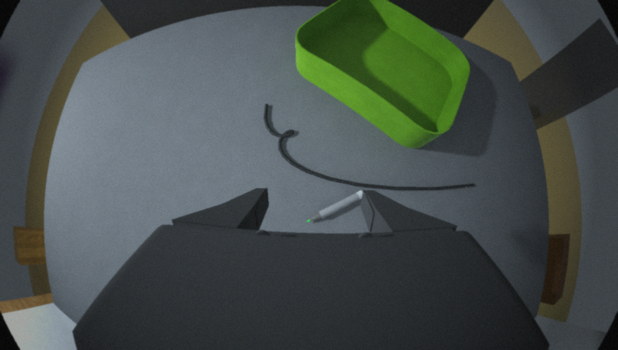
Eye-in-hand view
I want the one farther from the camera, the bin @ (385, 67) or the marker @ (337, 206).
bin
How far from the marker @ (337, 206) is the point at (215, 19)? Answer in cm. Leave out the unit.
55.2
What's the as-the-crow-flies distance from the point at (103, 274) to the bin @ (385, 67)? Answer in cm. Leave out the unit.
79.0
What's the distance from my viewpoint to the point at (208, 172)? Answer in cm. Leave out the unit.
33.3
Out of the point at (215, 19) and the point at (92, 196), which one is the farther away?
point at (215, 19)
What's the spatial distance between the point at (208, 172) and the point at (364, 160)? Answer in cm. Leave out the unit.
26.8
